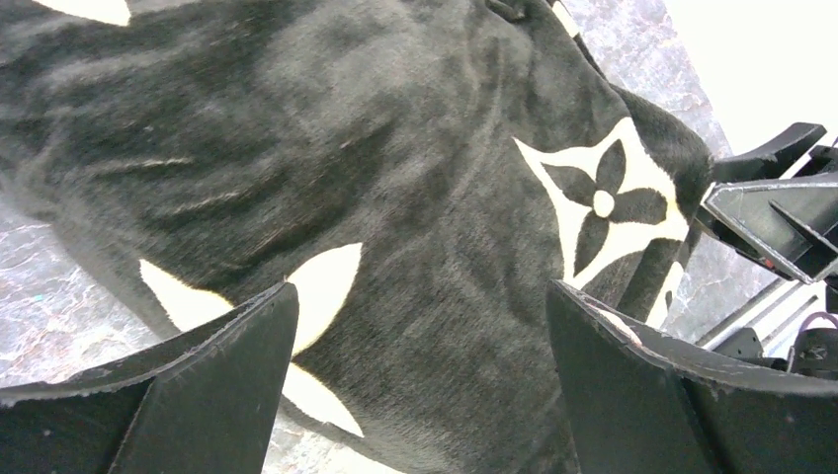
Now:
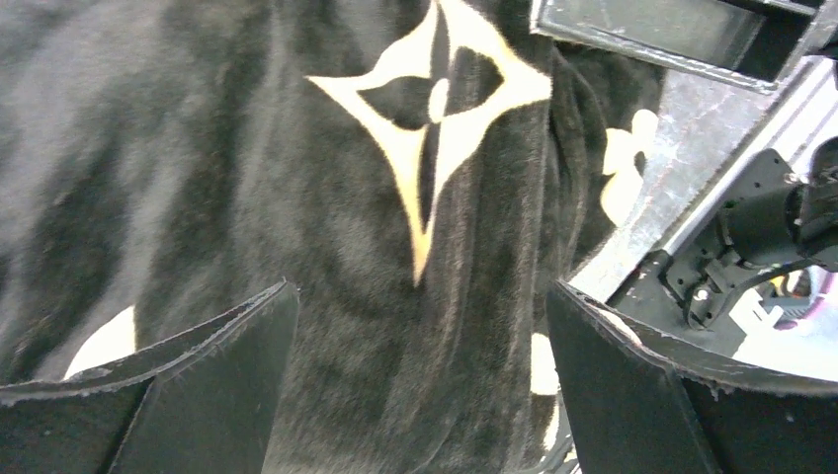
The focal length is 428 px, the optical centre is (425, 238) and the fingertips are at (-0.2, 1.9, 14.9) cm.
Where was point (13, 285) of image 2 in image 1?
[288, 191]
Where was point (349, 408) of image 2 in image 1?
[491, 386]
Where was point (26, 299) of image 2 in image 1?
[291, 205]
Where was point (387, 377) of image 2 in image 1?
[523, 373]
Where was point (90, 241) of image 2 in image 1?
[346, 183]
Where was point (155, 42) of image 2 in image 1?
[438, 73]
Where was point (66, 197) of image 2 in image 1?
[348, 145]
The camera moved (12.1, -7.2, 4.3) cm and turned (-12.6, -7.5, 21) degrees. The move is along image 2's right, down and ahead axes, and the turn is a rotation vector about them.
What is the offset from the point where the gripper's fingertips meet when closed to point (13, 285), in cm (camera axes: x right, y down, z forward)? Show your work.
In image 1: (288, 191)
Lens distortion: small
Corrected for the turn = (288, 191) rotated by (12.6, 7.5, -21) degrees = (318, 141)
Parallax in x = 318 − 13 = 305 px
Pixels from centre = 318 − 425 = -107 px
Depth = (focal length × move right − pixels from centre × move ahead) / parallax = (428 × 12.1 − (-107) × 4.3) / 305 = (5178.8 − (-460.1)) / 305 = 5638.9 / 305 = 18.5 cm
Right of the camera ≈ -18.0 cm
Down from the camera ≈ 2.1 cm
Offset = (right, down, depth) − fingertips = (-18.0, 2.1, 18.5) − (-0.2, 1.9, 14.9) = (-17.8, 0.2, 3.6) cm
Is that point where the fingertips would close? no
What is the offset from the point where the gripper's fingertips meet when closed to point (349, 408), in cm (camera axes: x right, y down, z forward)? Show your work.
In image 1: (491, 386)
Lens distortion: small
Corrected for the turn = (491, 386) rotated by (12.6, 7.5, -21) degrees = (577, 249)
Parallax in x = 577 − 349 = 228 px
Pixels from centre = 577 − 425 = 152 px
Depth = (focal length × move right − pixels from centre × move ahead) / parallax = (428 × 12.1 − 152 × 4.3) / 228 = (5178.8 − 653.6) / 228 = 4525.2 / 228 = 19.8 cm
Right of the camera = (x − centre x) × depth / focal length = (349 − 425) × 19.8 / 428 = -3.5 cm
Down from the camera = (y − centre y) × depth / focal length = (408 − 238) × 19.8 / 428 = 7.9 cm
Offset = (right, down, depth) − fingertips = (-3.5, 7.9, 19.8) − (-0.2, 1.9, 14.9) = (-3.3, 6.0, 4.9) cm
Is that point where the fingertips would close? no
